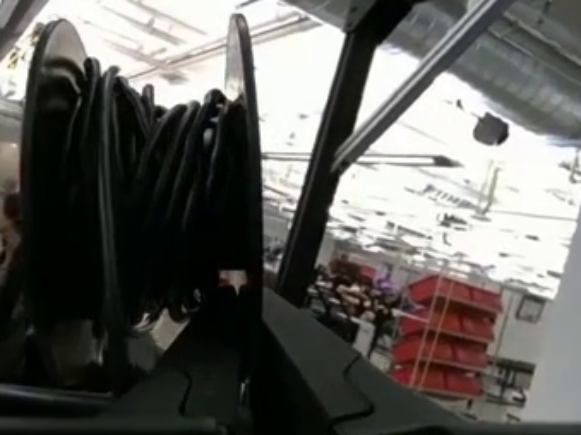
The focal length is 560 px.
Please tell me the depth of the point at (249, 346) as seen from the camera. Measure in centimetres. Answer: The camera is 8.1 cm from the point at (249, 346).
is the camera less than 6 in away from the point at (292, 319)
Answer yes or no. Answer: yes
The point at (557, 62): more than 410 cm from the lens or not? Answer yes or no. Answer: no
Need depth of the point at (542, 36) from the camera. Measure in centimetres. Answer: Maybe 277.9 cm.
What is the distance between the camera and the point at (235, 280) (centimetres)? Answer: Its depth is about 10.1 cm.
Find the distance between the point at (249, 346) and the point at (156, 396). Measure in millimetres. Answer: About 21 mm apart.
